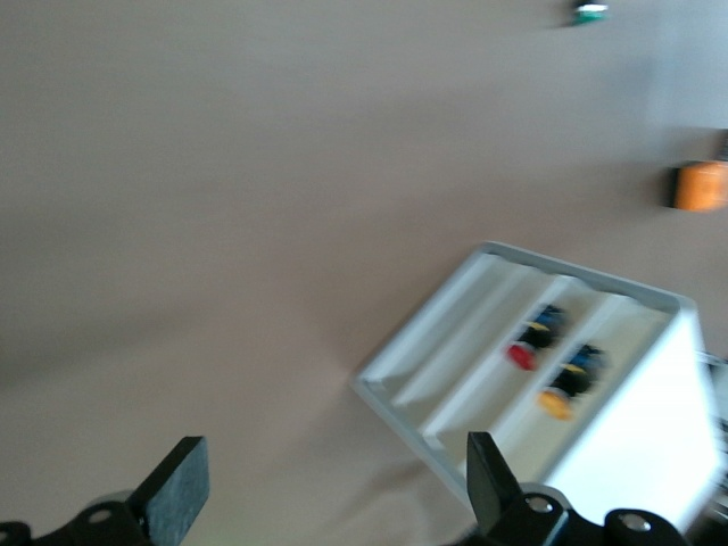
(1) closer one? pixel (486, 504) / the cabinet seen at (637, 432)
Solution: When pixel (486, 504) and the cabinet seen at (637, 432) are compared by distance to the camera, the closer is pixel (486, 504).
